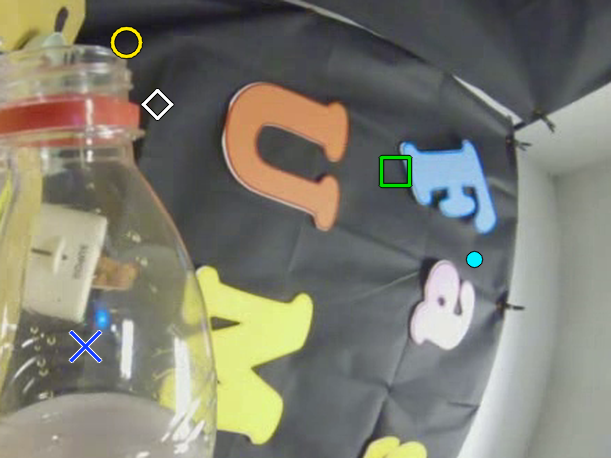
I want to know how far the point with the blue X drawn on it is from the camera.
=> 72mm
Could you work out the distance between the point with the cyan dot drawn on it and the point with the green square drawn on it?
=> 418mm
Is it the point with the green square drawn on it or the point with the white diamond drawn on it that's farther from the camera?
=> the point with the green square drawn on it
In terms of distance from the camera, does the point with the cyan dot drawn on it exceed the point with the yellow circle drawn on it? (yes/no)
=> yes
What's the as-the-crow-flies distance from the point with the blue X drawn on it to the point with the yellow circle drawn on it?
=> 965mm
